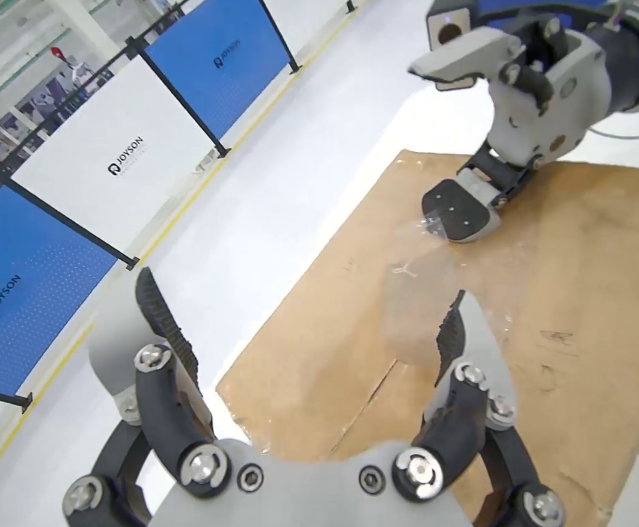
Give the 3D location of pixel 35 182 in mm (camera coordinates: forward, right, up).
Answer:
(1817, -1956, 562)

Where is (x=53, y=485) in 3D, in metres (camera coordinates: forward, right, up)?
(1.332, -1.460, -1.215)

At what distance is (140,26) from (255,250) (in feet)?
23.177

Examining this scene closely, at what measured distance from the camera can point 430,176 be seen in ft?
0.919

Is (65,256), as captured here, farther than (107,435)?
Yes

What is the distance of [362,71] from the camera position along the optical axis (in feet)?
8.090

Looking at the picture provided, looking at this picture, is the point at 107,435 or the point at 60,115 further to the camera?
the point at 60,115

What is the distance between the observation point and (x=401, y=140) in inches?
23.62

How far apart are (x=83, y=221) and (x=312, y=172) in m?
1.780

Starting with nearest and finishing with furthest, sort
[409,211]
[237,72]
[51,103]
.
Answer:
[409,211] < [237,72] < [51,103]

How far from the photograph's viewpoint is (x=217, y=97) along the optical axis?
2659 mm

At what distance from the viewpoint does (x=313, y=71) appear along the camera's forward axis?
2.990m

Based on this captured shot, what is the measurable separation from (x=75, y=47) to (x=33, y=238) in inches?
194.33

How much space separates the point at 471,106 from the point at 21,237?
2669 millimetres

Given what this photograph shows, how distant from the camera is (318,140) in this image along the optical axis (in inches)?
83.61

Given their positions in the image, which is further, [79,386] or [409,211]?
[79,386]

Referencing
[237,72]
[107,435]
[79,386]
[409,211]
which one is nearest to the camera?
[409,211]

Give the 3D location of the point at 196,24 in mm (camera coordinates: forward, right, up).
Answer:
(2396, -1044, 2047)

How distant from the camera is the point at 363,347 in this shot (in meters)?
0.208

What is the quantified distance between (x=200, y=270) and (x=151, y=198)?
3.423ft

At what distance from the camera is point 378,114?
1.976m

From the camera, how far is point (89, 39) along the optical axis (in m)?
2.045

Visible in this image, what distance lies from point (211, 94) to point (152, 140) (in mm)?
723
